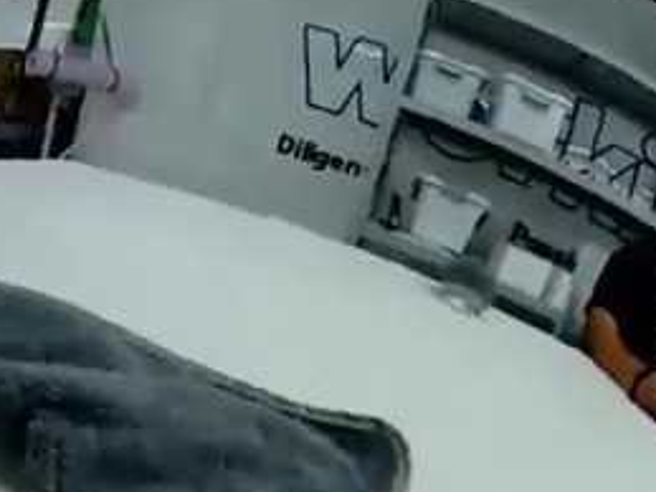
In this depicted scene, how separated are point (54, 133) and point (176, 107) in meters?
0.649

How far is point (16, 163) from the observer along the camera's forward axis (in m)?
0.992

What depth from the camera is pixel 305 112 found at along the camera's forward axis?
107.22 inches

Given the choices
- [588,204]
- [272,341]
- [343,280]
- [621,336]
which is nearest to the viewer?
[272,341]

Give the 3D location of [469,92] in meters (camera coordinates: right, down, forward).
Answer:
(0.606, -0.654, 2.118)

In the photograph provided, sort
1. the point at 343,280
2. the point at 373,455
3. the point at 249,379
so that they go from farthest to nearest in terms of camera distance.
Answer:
the point at 343,280
the point at 249,379
the point at 373,455

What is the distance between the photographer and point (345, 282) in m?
0.767

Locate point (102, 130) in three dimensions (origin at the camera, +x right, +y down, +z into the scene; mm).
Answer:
(-1167, -678, 2685)

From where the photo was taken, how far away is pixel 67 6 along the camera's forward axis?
3414 millimetres

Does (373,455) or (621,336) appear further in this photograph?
(621,336)

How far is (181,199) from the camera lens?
1.019 metres

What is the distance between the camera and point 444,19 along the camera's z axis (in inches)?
91.43

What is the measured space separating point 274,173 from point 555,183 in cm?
142.1

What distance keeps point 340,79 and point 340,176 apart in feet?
1.673

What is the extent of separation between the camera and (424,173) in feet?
8.218

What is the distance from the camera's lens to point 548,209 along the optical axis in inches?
98.86

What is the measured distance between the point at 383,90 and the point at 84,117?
5.186ft

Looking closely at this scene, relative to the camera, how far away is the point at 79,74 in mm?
2265

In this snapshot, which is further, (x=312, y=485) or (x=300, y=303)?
(x=300, y=303)

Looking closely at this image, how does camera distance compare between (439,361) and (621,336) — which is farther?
(621,336)

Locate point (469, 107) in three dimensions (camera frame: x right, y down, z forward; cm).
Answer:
(60.3, -59.1, 212.9)

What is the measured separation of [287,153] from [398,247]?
0.821 metres

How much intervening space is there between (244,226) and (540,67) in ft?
6.921
